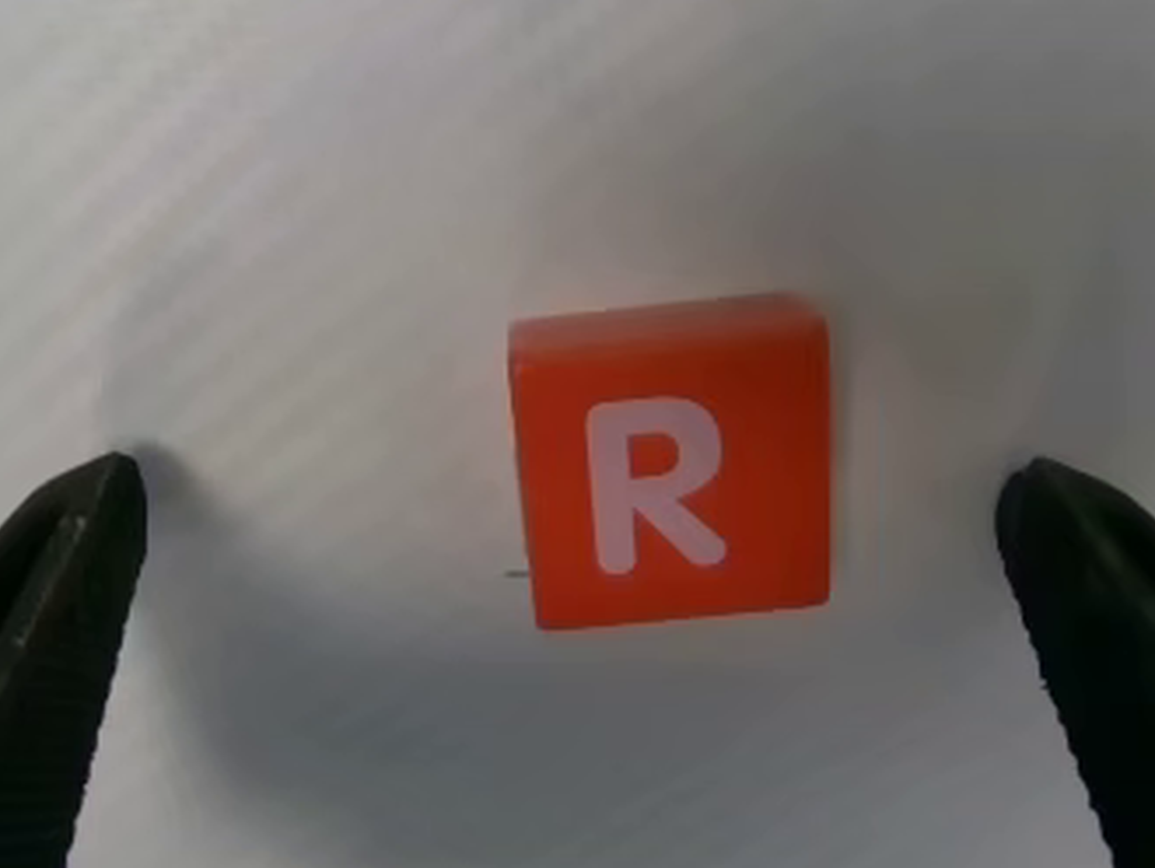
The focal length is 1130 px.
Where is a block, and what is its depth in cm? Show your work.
Pixel: (670, 397)
Edges: (519, 476), (832, 446)
Apparent size = √((832 − 519)² + (476 − 446)²) = 314 px
True size ≈ 2.8 cm
Depth = focal length × true size / apparent size = 1130 × 2.8 / 314 = 10.1 cm
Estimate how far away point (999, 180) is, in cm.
10.2
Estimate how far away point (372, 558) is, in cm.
12.1
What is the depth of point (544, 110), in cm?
10.2
